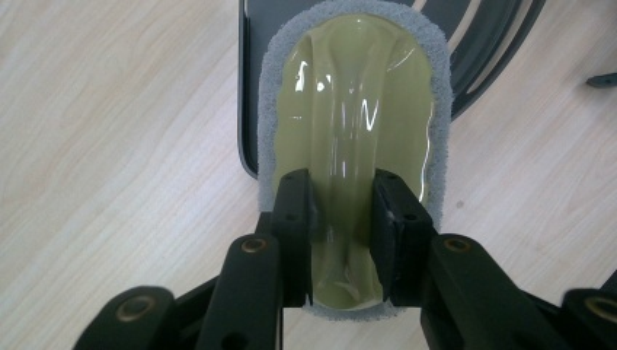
farther from camera (the surface at (x=147, y=190) vs the surface at (x=432, y=47)):
The surface at (x=147, y=190)
dist the surface at (x=269, y=67) to the surface at (x=95, y=64):
7.3 in
farther item, the surface at (x=125, y=130) vs the surface at (x=269, y=67):
The surface at (x=125, y=130)
line length the surface at (x=432, y=47) to the surface at (x=125, y=130):
8.6 in
the surface at (x=89, y=223) depth value:
9.3 in
Euclidean the surface at (x=147, y=190)–the surface at (x=224, y=140):
2.7 in
